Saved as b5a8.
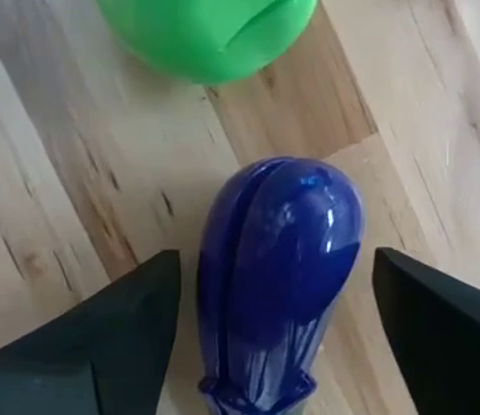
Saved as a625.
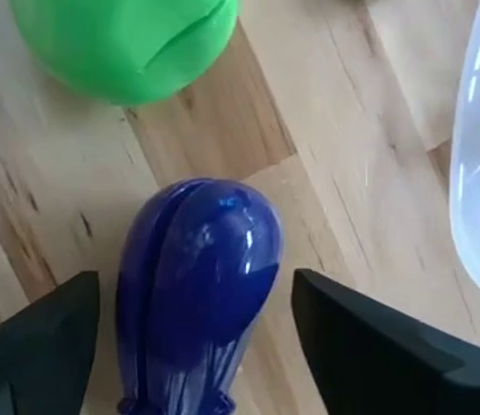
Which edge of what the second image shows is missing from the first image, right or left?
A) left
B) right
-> B) right
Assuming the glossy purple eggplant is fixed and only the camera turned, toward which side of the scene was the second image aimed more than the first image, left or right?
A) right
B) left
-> A) right
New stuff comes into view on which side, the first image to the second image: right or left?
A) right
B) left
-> A) right
